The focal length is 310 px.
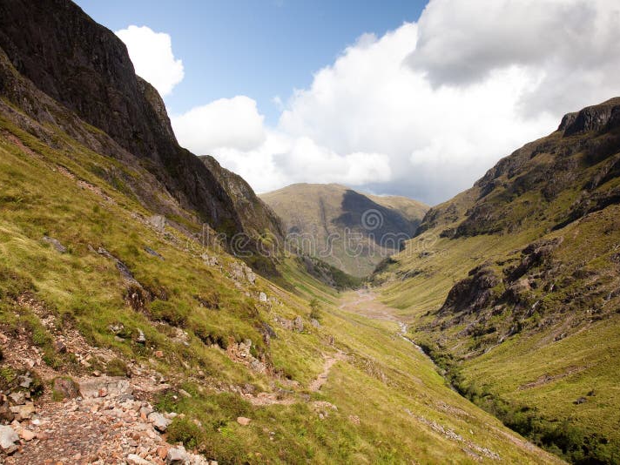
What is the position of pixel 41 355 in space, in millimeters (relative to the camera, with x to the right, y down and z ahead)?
(-11899, 5468, 14139)

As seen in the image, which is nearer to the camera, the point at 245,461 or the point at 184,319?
the point at 245,461

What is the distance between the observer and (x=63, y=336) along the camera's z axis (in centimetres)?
1596

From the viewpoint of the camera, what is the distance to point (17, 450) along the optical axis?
9.98 metres

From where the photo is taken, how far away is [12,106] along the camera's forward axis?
59.3 m

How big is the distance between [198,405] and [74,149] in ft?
229

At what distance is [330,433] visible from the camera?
76.5 ft

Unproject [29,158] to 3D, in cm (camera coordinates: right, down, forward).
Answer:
(-3457, -918, 3933)

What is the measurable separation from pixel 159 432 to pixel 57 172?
46771mm

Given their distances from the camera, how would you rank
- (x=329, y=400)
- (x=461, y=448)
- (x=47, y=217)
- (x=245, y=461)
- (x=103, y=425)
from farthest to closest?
(x=461, y=448)
(x=329, y=400)
(x=47, y=217)
(x=245, y=461)
(x=103, y=425)

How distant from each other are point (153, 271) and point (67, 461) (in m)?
18.4

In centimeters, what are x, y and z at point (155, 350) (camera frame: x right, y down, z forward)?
(-981, 751, 2009)

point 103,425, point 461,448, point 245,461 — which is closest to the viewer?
point 103,425

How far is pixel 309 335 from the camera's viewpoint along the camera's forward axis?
55676 mm

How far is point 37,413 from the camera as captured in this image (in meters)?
11.9

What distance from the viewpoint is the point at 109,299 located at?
20.4 meters

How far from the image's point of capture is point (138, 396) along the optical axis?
1522 cm

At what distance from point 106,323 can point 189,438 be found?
29.4 ft

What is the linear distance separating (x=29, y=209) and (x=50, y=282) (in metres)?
10.4

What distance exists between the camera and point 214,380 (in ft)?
70.5

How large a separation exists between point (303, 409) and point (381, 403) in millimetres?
18718

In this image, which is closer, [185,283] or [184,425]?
[184,425]

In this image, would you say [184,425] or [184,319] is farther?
[184,319]
